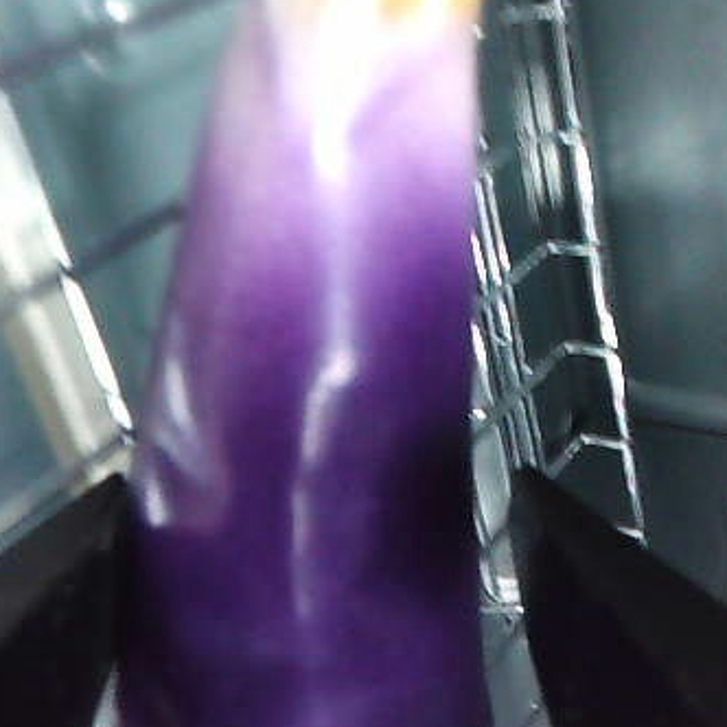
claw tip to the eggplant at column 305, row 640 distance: 1 in
